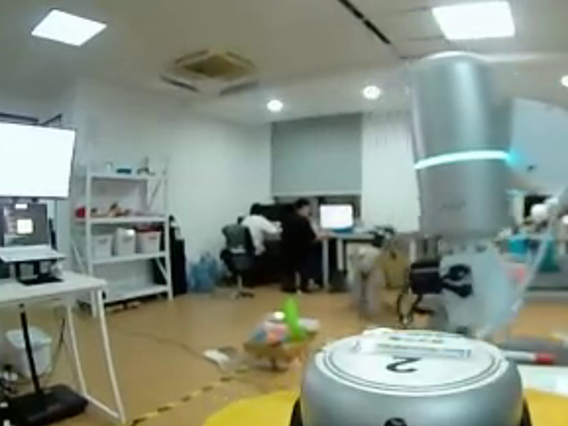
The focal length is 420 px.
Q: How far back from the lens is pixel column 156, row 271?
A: 507 centimeters
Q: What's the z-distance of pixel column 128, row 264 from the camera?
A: 476 centimeters
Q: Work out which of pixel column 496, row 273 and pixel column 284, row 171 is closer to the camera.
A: pixel column 496, row 273
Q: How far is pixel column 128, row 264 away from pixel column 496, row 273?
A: 490 centimeters
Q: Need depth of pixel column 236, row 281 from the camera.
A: 557 centimeters
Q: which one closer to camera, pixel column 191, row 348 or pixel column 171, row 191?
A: pixel column 191, row 348
